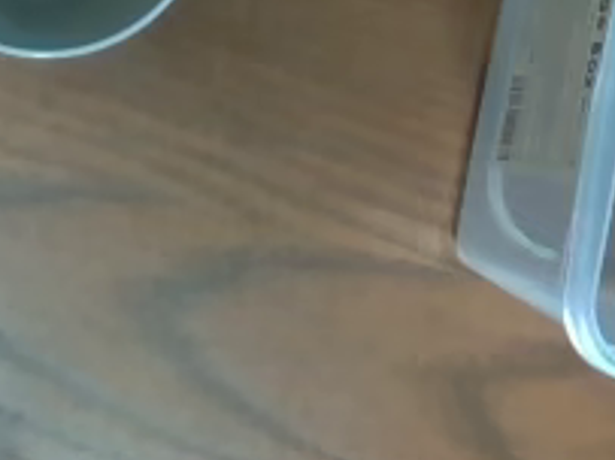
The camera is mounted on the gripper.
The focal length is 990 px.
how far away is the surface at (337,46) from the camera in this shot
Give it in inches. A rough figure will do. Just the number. 13
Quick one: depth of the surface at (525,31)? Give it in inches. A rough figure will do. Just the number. 12
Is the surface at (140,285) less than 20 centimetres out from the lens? no
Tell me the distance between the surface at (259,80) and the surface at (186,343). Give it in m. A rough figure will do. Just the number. 0.09
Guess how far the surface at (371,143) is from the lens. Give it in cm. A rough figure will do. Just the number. 33
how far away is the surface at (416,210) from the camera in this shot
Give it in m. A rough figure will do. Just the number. 0.34
